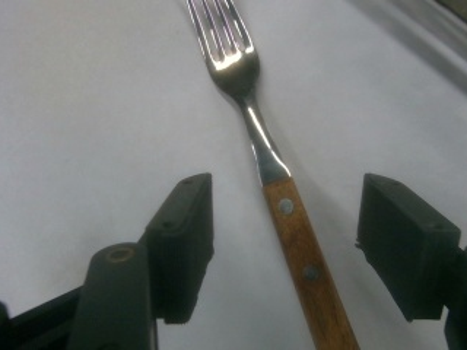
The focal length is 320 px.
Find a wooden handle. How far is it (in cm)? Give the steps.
Location: (317, 293)
Edge pixels: (290, 274), (324, 261)
Apparent size = √((324 - 290)² + (274 - 261)²) = 36 px
Actual size ≈ 1.4 cm
Depth = focal length · actual size / apparent size = 320 · 1.4 / 36 = 12.4 cm
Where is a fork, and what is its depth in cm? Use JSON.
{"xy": [226, 47], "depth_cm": 15.0}
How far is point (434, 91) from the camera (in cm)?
13.6
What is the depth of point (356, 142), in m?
0.14
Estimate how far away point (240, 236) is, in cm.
13.8
